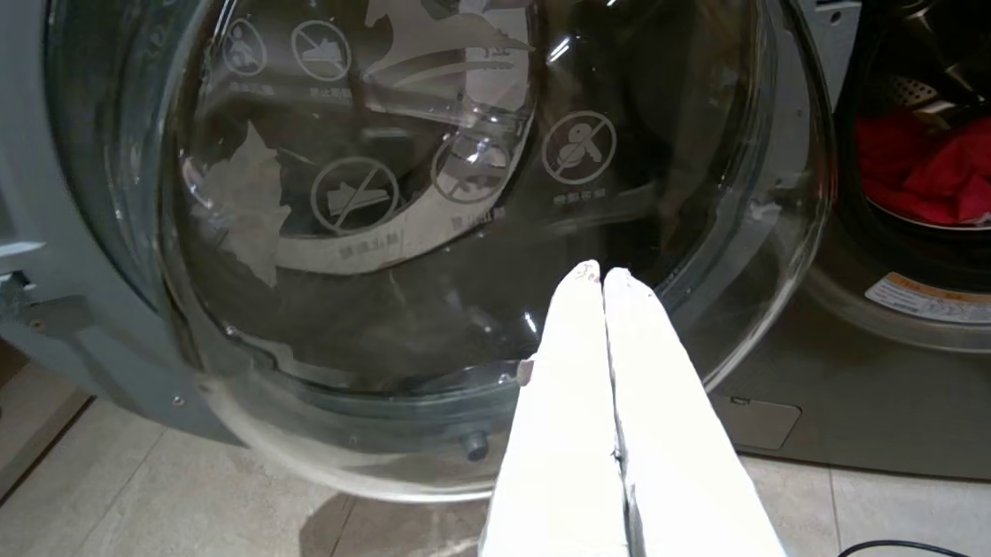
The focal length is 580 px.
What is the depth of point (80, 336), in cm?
32.1
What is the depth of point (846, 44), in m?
0.380
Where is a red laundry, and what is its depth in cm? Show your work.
Position in the image: (959, 175)
Edges: (952, 131), (952, 224)
Size in pixels = 224 − 131 = 93 px
True size ≈ 10.6 cm
Depth = focal length × true size ÷ size in pixels = 580 × 10.6 ÷ 93 = 66.1 cm
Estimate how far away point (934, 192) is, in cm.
65.7
